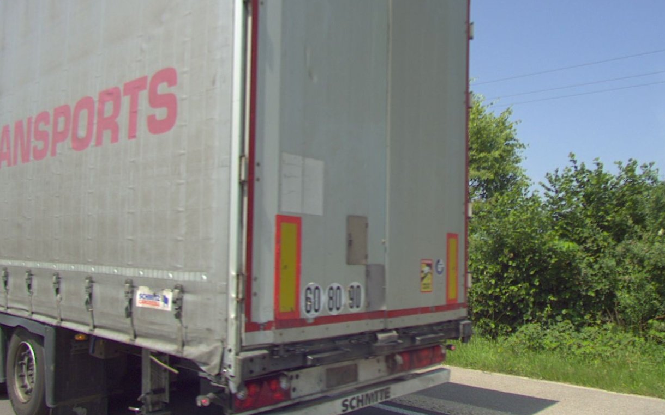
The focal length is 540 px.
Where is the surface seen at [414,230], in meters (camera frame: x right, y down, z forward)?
(0.31, 0.09, 2.09)

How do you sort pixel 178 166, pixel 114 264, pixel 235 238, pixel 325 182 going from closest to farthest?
pixel 325 182, pixel 235 238, pixel 178 166, pixel 114 264

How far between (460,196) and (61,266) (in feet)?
10.5

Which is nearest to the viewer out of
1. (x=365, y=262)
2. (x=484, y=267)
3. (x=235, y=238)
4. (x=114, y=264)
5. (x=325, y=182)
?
(x=484, y=267)

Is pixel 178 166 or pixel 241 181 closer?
pixel 241 181

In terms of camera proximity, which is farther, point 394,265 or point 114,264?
point 114,264

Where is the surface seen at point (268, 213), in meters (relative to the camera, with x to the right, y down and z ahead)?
(-0.31, 0.03, 2.67)

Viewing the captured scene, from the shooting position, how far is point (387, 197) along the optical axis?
2185 millimetres

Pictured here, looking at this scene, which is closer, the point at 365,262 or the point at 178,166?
the point at 365,262

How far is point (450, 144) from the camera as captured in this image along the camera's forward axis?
79.5 inches

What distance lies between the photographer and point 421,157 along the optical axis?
6.81ft

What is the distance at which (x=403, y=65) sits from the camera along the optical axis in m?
2.18

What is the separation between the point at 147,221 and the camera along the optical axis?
3208 millimetres

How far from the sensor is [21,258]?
4298mm

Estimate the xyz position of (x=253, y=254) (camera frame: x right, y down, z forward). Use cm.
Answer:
(-37, 21, 254)

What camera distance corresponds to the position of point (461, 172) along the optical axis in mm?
1958

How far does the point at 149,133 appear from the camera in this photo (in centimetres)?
332

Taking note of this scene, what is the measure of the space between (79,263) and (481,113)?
121 inches

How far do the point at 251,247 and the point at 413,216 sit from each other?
33.8 inches

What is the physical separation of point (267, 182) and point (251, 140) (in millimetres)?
239

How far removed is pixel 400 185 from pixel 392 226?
16cm

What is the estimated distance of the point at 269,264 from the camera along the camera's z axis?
2.44m

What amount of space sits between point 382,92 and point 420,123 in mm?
245
